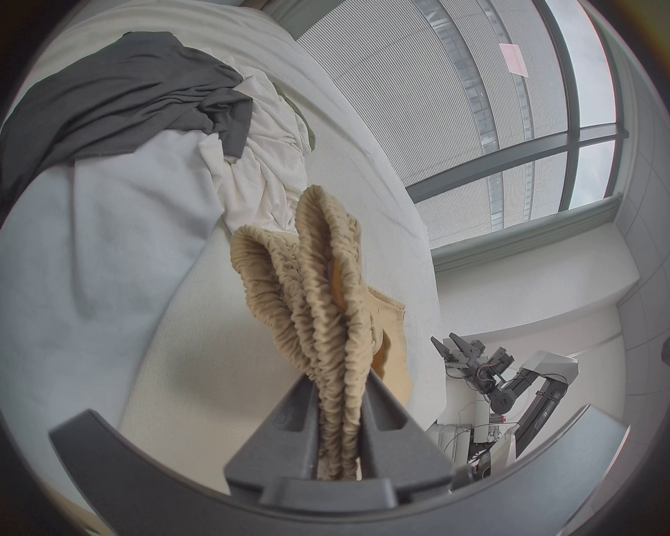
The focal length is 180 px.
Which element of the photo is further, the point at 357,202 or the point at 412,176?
the point at 412,176

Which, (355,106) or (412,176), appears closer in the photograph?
(355,106)

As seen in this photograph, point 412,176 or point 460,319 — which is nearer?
point 412,176

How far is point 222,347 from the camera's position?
0.14 meters

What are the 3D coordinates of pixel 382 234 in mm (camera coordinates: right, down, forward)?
(144, -101, 517)

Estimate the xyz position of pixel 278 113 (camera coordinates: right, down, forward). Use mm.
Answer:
(-73, -204, 187)

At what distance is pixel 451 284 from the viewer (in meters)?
1.83

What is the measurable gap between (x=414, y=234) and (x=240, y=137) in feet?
3.06

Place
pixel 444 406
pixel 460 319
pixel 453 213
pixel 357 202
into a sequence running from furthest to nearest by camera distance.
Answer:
1. pixel 460 319
2. pixel 453 213
3. pixel 444 406
4. pixel 357 202

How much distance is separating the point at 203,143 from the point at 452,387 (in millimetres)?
2927

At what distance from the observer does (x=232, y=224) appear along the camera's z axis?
0.546 ft

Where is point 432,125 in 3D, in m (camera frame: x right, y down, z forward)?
(0.656, -0.950, 0.910)

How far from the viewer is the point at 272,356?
0.18m

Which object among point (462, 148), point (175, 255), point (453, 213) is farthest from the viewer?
point (453, 213)

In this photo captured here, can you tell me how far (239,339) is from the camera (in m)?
0.15

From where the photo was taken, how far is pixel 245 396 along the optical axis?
0.456 ft

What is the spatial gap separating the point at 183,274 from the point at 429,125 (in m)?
1.45

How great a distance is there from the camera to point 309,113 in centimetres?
36.4

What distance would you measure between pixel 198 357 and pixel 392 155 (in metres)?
1.47

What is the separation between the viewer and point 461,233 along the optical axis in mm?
1576

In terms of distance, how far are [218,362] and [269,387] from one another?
6.0cm

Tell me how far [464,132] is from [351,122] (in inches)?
36.96

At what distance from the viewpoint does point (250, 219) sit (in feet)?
0.58
